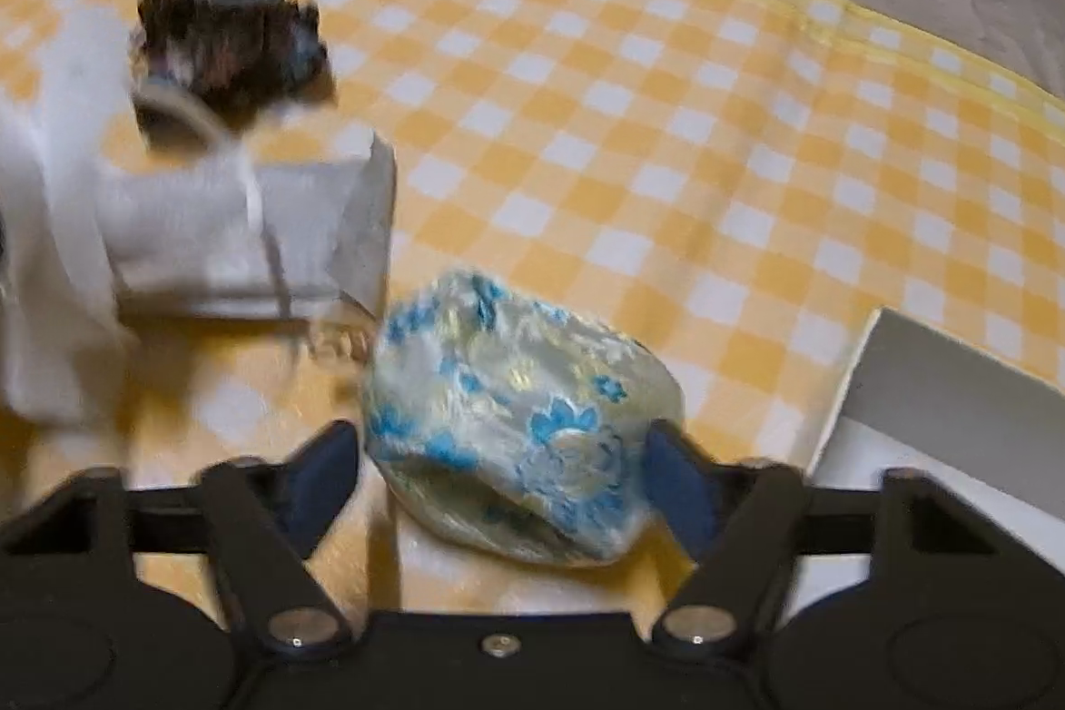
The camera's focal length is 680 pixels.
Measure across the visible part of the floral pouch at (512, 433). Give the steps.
Real span: about 5.7 cm
Endpoints: (464, 546), (566, 308)
Span in pixels = sqrt((566 - 464)^2 + (546 - 308)^2) = 259 px
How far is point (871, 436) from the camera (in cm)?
18.4
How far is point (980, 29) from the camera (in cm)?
34.3
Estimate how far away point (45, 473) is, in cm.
17.1
